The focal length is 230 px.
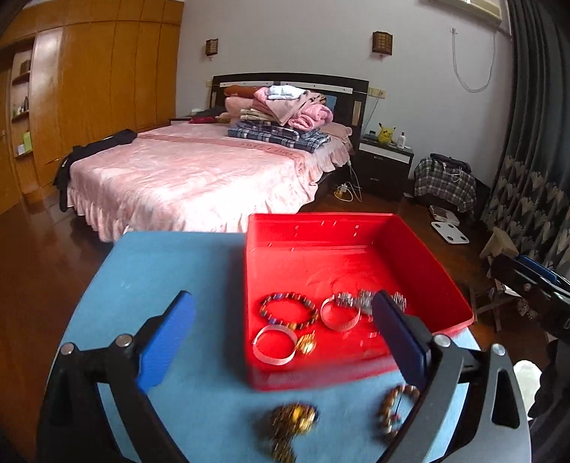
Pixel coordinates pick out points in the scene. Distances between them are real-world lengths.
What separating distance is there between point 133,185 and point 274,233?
0.612 m

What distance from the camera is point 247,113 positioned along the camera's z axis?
1301 millimetres

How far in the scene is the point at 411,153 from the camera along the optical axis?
162.8 cm

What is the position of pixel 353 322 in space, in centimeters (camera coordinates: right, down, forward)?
(8.3, 10.9, 25.4)

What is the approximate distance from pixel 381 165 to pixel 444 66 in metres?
1.295

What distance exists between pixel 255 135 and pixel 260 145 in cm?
15.6

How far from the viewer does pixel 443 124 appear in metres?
1.656

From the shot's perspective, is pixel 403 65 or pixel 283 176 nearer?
pixel 283 176

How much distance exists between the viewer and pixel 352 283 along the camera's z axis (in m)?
0.316

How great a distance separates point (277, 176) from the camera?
961 millimetres

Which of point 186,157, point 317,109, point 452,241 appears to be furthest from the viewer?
point 452,241

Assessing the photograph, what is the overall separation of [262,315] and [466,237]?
6.502 feet

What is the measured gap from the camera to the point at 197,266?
0.324m

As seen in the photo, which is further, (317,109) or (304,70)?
(304,70)

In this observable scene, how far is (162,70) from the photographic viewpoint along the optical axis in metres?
2.425

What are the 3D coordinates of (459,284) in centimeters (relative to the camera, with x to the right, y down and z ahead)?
(102.2, 30.7, 104.0)

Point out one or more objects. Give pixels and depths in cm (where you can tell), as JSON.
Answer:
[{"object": "silver chain", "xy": [361, 299]}, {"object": "wooden bead bracelet", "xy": [395, 409]}, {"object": "wardrobe", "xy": [95, 80]}, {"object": "gold ornament", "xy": [292, 421], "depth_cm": 14.2}, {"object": "blue mat", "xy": [170, 263], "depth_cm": 32.0}, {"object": "red tray", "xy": [425, 248], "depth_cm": 28.2}]

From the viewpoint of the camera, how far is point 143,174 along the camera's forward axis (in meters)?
0.741
